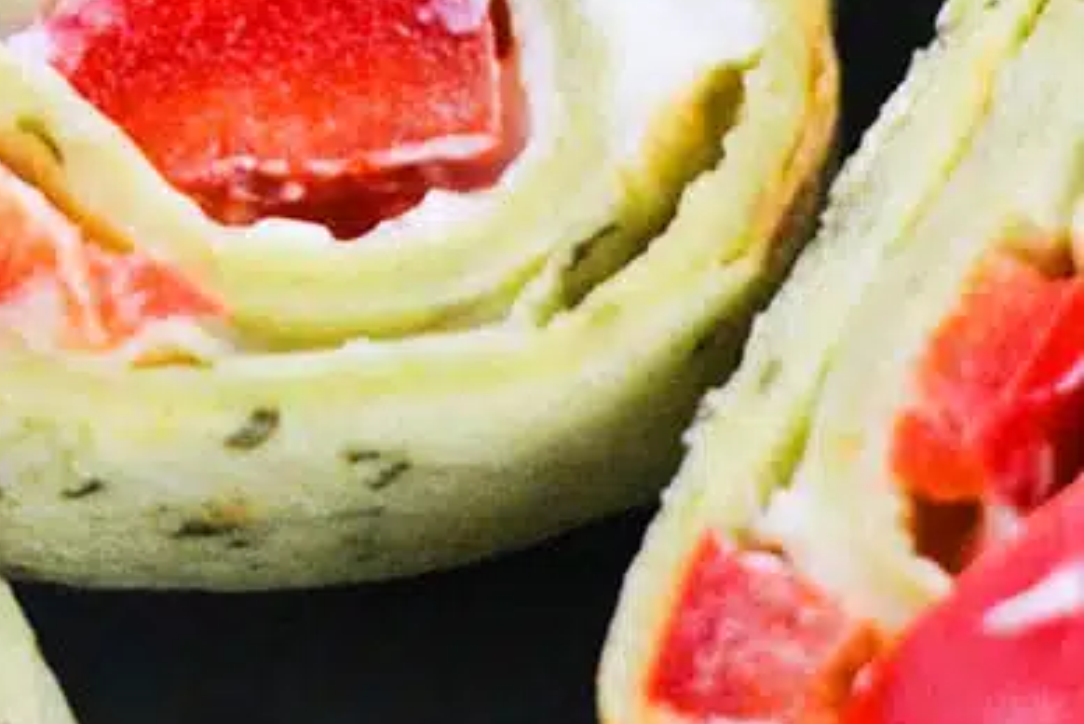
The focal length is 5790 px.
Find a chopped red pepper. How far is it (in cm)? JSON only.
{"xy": [303, 76], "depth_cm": 17.2}
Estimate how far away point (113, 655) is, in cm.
19.1
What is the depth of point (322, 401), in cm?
16.7
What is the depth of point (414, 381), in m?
0.167
